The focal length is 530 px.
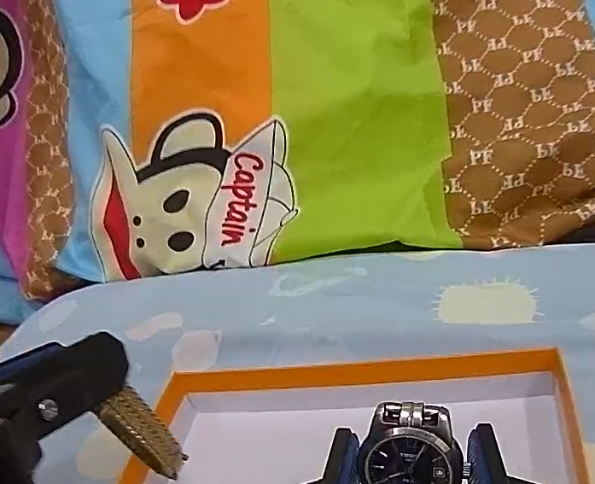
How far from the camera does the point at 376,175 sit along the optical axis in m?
0.429

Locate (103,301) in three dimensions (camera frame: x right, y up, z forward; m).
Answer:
(-0.180, -0.049, 0.463)

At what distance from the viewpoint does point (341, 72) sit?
44.0cm

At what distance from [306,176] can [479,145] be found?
0.146m

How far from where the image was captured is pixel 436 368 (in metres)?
0.244

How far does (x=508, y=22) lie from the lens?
16.39 inches

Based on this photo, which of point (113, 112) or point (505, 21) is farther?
point (113, 112)

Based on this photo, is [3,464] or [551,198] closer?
[3,464]

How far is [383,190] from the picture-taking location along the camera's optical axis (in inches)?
16.45

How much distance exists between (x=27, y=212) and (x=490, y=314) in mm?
544

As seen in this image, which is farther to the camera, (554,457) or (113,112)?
(113,112)

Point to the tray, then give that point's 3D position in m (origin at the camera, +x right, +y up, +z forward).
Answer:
[360, 376], at (0.031, -0.067, 0.257)

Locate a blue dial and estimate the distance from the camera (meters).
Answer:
[409, 466], 0.103 meters

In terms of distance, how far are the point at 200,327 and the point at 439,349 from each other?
0.560ft

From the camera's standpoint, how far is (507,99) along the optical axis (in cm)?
40.7

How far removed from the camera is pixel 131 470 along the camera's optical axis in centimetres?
23.6

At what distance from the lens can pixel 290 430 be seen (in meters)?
0.266

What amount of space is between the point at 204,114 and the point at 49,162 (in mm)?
256

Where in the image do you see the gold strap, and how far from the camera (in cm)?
(142, 435), 16.1 cm

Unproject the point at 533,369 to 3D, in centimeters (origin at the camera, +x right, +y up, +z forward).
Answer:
(11.2, -6.0, 22.9)
